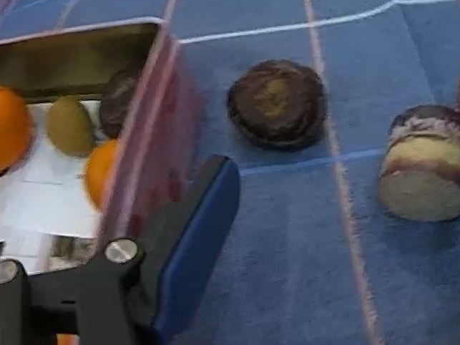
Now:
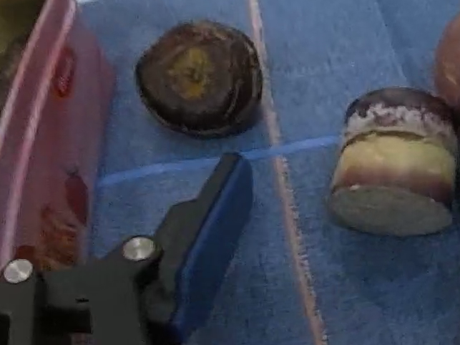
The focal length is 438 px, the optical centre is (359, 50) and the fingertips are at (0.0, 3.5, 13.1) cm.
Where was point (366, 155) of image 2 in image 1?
[405, 151]
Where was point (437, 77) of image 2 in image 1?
out of view
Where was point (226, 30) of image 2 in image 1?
[299, 67]
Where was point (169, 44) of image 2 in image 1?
[254, 76]
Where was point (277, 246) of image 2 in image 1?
[335, 228]
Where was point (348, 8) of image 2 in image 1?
[393, 53]
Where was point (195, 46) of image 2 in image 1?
[276, 78]
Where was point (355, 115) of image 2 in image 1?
[397, 126]
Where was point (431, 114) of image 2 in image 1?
[453, 123]
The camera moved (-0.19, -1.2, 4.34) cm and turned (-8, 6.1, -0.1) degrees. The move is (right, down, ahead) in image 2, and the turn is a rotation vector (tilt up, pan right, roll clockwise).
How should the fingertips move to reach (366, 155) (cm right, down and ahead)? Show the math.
Same point in image 1: (405, 151)
Lens distortion: small
Without the rotation = (405, 151) rotated by (8, -6.1, 0.1) degrees = (358, 88)
Shift in y = 88 - 155 = -67 px
Pixels from centre = 88 - 50 = 38 px
Depth = (focal length * move down - pixels from centre * move ahead) / shift = (438 * (-1.2) - 38 * 4.34) / (-67) = (-525.6 - 164.92) / (-67) = -690.52 / (-67) = 10.3 cm
Right of the camera = (x - centre x) * depth / focal length = (366 - 359) * 10.3 / 438 = 0.2 cm
Down from the camera = (y - centre y) * depth / focal length = (155 - 50) * 10.3 / 438 = 2.5 cm
From the fingertips = (right, down, depth) - fingertips = (0.2, 2.5, 10.3) - (0.0, 3.5, 13.1) = (0.2, -1.0, -2.8) cm
Between the fingers? maybe
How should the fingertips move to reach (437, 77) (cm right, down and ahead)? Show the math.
Same point in image 1: out of view, so can't triangulate
Depth by eye: about 12.4 cm
Right of the camera = (x - centre x) * depth / focal length = (437 - 359) * 12.4 / 438 = 2.2 cm
Down from the camera = (y - centre y) * depth / focal length = (77 - 50) * 12.4 / 438 = 0.8 cm
From the fingertips = (right, down, depth) - fingertips = (2.2, 0.8, 12.4) - (0.0, 3.5, 13.1) = (2.2, -2.7, -0.7) cm
Between the fingers? no
